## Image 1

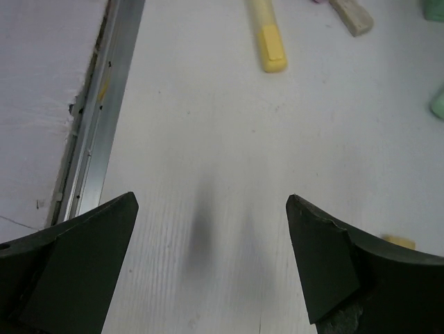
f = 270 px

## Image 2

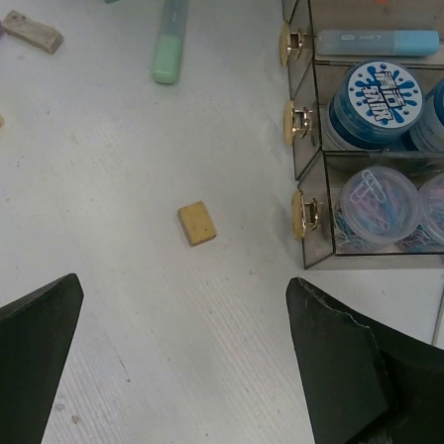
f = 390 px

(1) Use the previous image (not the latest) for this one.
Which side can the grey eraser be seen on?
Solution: right
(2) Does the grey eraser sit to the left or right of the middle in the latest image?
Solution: left
